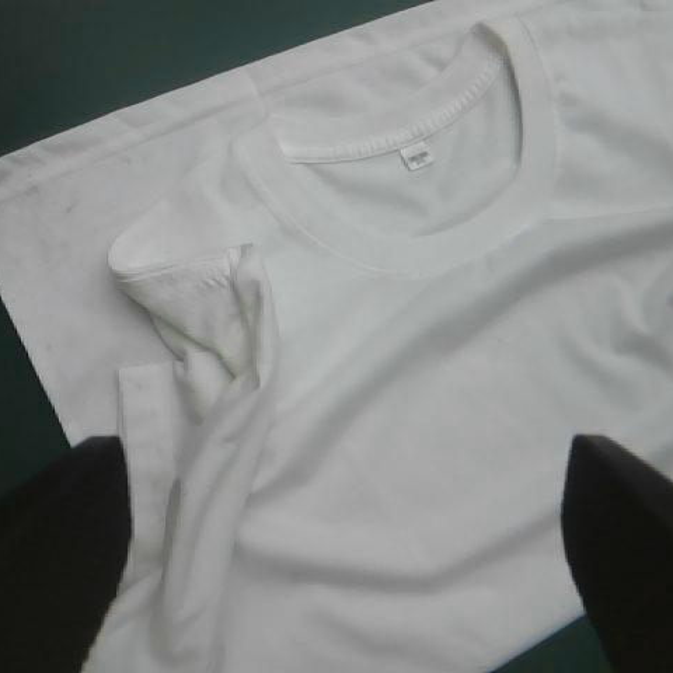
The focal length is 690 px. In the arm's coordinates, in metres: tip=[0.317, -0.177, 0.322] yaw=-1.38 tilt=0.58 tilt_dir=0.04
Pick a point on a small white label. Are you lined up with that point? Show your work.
Small white label: at (415, 154)
Going straight down, the gripper lands at: (306, 463)
Offset right in the picture: about 0.064 m
Offset up in the picture: about 0.168 m
Picture right, in the arm's axes = (cos(yaw), sin(yaw)) = (cos(-1.38), sin(-1.38)) = (0.190, -0.982)
Picture up, in the arm's axes = (-sin(yaw), cos(yaw)) = (0.982, 0.190)
Move = offset right * picture right + offset up * picture up = 0.064 * (0.190, -0.982) + 0.168 * (0.982, 0.190) = (0.177, -0.031) m
Target = tip + move = (0.317, -0.177) + (0.177, -0.031) = (0.494, -0.208) m
Distance to move = sqrt(0.177^2 + (-0.031)^2) = 0.180 m
Lined up (within 0.02 m)? 0.180 >= 0.02, so no
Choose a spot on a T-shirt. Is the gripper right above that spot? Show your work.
T-shirt: at (418, 262)
Going straight down, the gripper lands at: (306, 463)
Offset right in the picture: about 0.063 m
Offset up in the picture: about 0.105 m
Picture right, in the arm's axes = (cos(yaw), sin(yaw)) = (cos(-1.38), sin(-1.38)) = (0.190, -0.982)
Picture up, in the arm's axes = (-sin(yaw), cos(yaw)) = (0.982, 0.190)
Move = offset right * picture right + offset up * picture up = 0.063 * (0.190, -0.982) + 0.105 * (0.982, 0.190) = (0.115, -0.042) m
Target = tip + move = (0.317, -0.177) + (0.115, -0.042) = (0.432, -0.219) m
Distance to move = sqrt(0.115^2 + (-0.042)^2) = 0.122 m
Lined up (within 0.02 m)? 0.122 >= 0.02, so no
